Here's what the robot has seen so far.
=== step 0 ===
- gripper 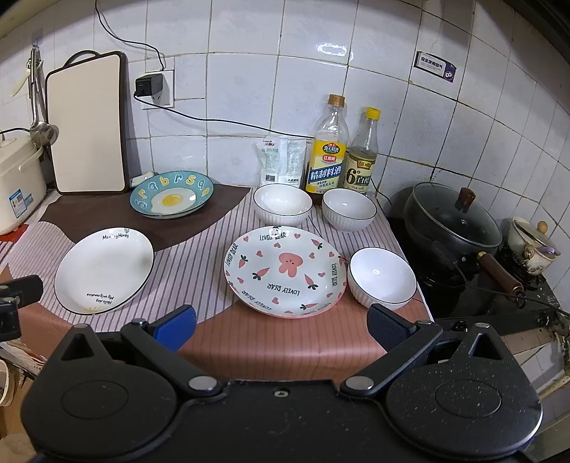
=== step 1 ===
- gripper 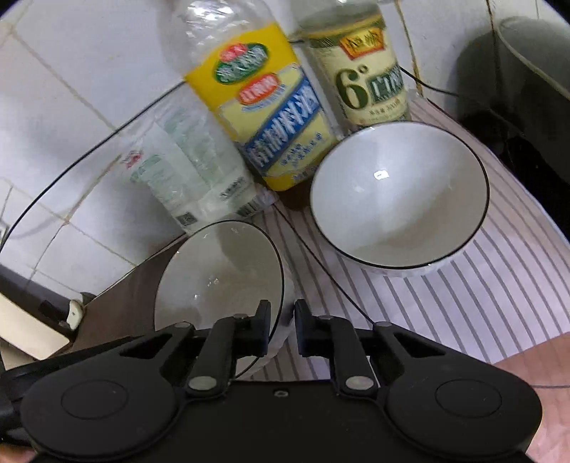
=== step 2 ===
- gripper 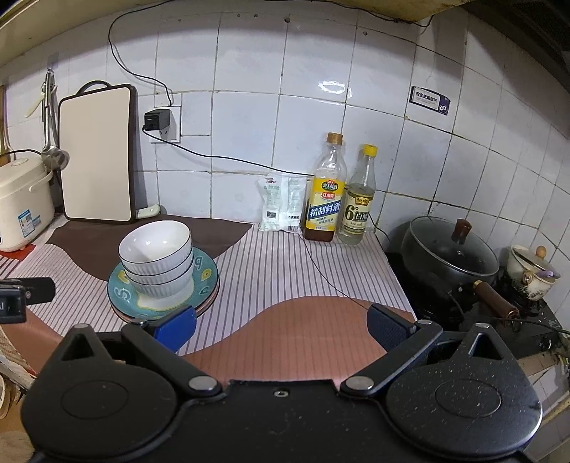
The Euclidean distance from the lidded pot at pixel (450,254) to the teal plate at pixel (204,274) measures 50 cm.
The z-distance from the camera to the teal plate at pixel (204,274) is 47 cm.
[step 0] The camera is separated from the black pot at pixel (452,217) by 48 cm.
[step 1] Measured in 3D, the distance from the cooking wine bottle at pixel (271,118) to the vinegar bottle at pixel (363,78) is 8 cm.
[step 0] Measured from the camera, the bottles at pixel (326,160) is 56 cm away.
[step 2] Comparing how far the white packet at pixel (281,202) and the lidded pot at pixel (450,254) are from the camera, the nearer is the lidded pot.
